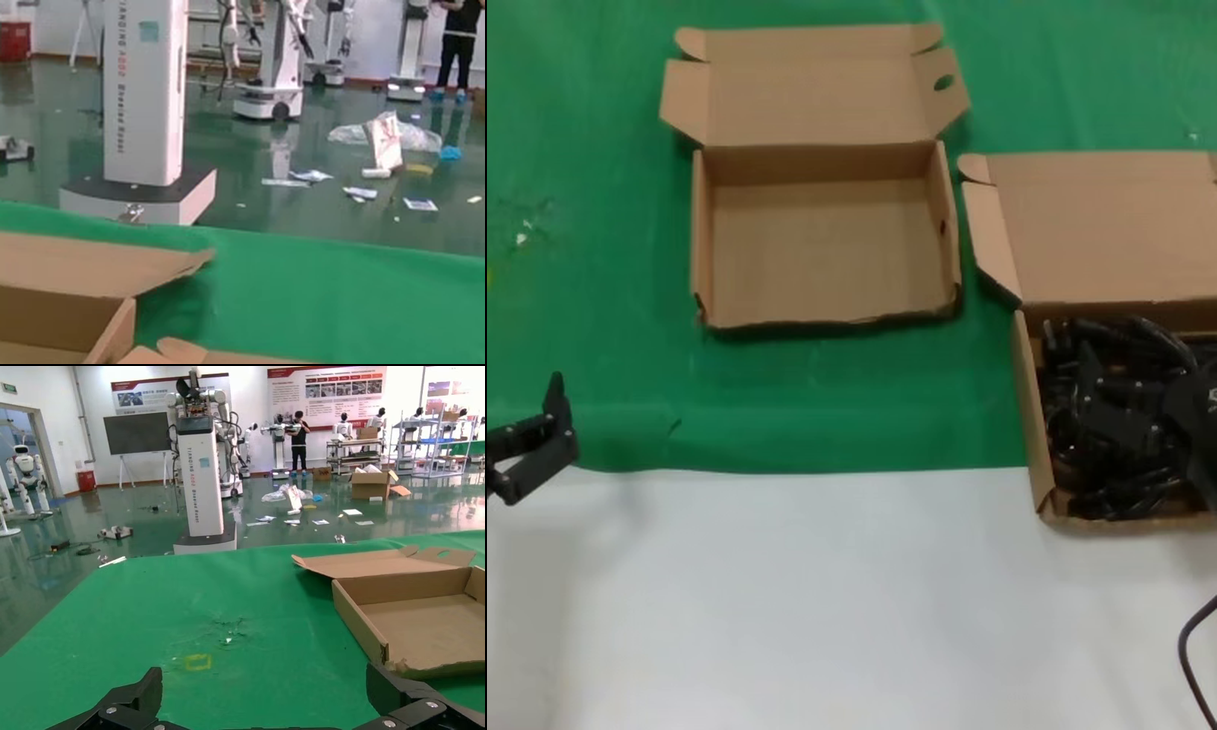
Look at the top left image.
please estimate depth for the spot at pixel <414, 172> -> I'd say 425 cm.
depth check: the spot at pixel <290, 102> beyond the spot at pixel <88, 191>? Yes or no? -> yes
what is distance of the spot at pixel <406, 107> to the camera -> Roughly 626 cm.
